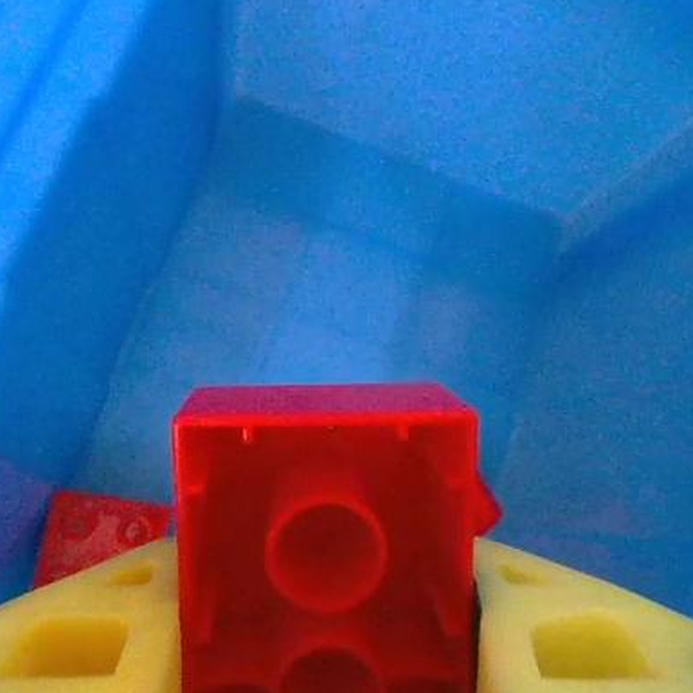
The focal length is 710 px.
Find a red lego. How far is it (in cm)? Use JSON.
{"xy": [335, 504], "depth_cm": 6.6}
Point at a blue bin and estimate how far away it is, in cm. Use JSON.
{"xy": [499, 139], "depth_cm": 21.2}
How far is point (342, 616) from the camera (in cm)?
6.9
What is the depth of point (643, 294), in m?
0.177
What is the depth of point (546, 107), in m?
0.193
